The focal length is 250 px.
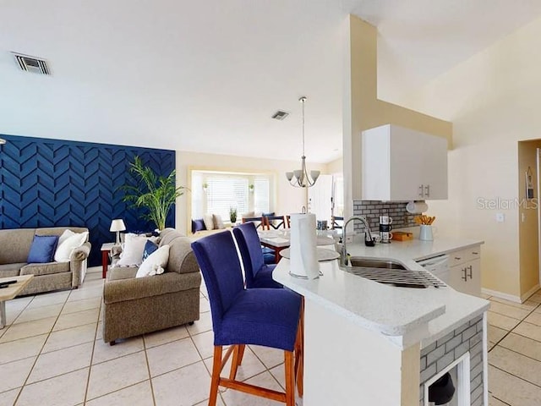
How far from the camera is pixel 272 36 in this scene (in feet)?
8.45

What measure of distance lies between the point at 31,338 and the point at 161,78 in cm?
308

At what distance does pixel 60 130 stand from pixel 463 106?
627cm

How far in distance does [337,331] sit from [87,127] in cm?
479

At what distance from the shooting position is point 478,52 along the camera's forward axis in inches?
132

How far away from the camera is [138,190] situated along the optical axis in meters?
4.92

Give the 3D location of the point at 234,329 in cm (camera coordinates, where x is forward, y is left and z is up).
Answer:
(137, 20, -70)

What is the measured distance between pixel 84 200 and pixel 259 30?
13.9 ft

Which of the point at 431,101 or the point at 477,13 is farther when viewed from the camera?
the point at 431,101

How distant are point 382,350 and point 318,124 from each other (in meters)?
4.43

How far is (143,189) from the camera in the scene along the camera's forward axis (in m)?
4.99

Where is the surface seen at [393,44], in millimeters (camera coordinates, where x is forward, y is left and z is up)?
(3033, -1520, 1958)

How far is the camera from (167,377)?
188cm

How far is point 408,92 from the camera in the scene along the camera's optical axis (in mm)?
4234

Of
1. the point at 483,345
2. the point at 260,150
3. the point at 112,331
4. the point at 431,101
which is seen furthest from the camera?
the point at 260,150

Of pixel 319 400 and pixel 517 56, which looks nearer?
pixel 319 400

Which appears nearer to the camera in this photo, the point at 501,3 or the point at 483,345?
the point at 483,345

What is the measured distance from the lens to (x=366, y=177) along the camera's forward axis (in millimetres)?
2596

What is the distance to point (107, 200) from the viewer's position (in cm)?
467

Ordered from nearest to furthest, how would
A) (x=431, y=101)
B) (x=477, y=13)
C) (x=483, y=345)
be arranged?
1. (x=483, y=345)
2. (x=477, y=13)
3. (x=431, y=101)

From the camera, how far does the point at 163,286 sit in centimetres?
246

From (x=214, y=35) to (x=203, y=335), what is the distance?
301 cm

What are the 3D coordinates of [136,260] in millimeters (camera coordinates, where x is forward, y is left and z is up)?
(3367, 1838, -794)
